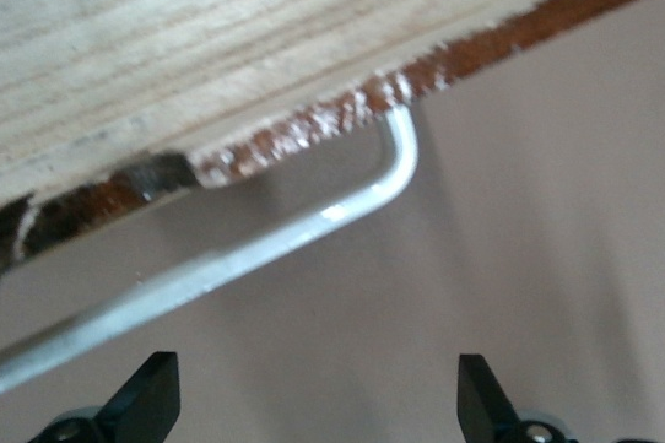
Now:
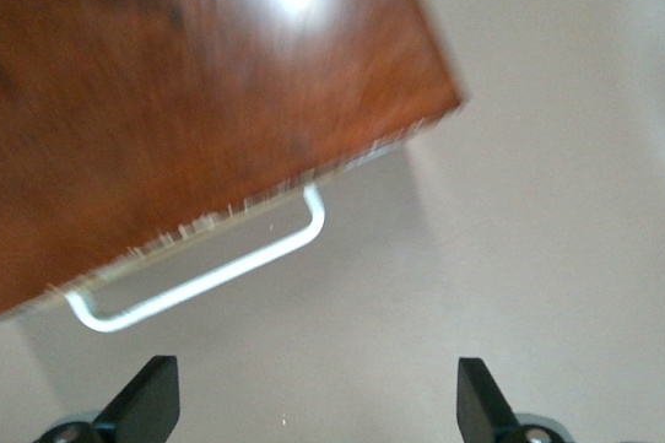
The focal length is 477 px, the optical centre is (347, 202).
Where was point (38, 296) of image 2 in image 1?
out of view
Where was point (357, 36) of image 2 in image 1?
out of view
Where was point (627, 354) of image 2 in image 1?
[624, 185]
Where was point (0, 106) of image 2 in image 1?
out of view
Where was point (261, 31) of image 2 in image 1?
out of view
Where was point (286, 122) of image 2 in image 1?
out of view
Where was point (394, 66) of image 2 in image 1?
out of view
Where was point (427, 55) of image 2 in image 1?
out of view
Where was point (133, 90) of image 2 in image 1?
out of view
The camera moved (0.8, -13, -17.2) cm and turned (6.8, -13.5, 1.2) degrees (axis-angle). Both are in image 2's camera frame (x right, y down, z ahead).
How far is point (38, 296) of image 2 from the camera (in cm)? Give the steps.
Same point in image 1: out of view, so can't triangulate
Estimated depth ≈ 23.2 cm
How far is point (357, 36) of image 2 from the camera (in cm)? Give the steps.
Same point in image 1: out of view, so can't triangulate
Estimated depth ≈ 23.3 cm
